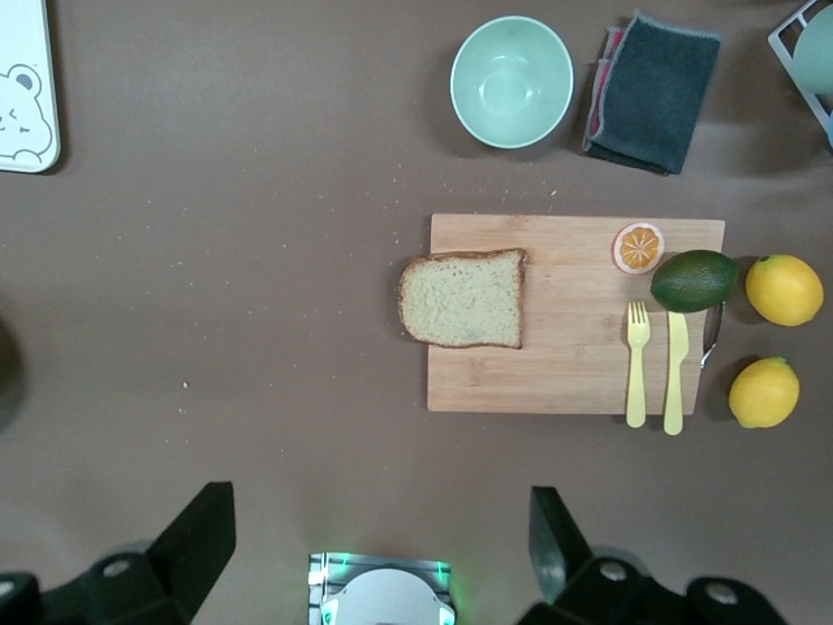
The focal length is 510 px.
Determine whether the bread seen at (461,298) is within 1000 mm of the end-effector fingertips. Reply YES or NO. YES
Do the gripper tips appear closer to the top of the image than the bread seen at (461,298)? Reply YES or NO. NO
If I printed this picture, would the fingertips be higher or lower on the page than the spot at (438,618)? higher
